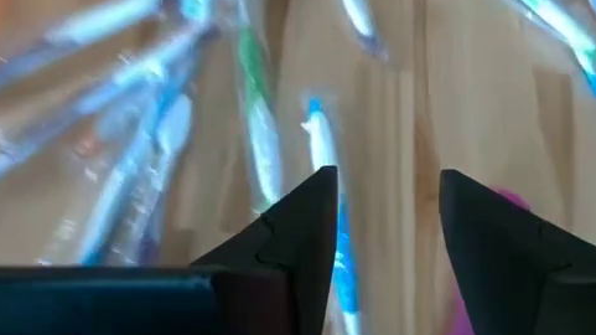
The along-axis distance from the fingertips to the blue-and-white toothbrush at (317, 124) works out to 0.12 m.
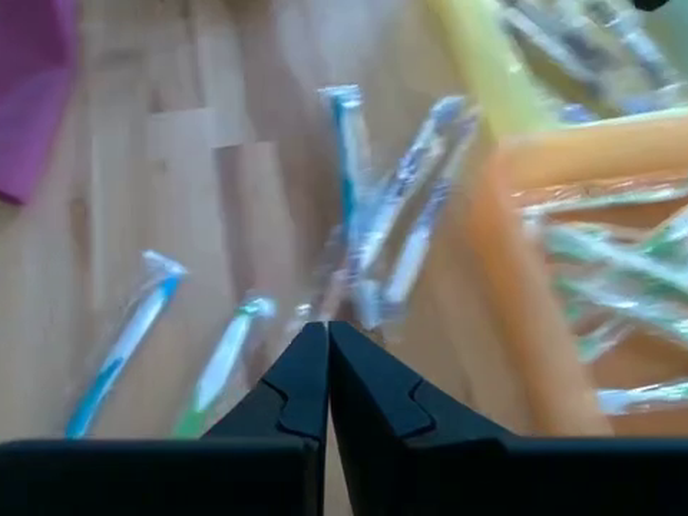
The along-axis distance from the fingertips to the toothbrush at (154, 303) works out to 0.16 m.
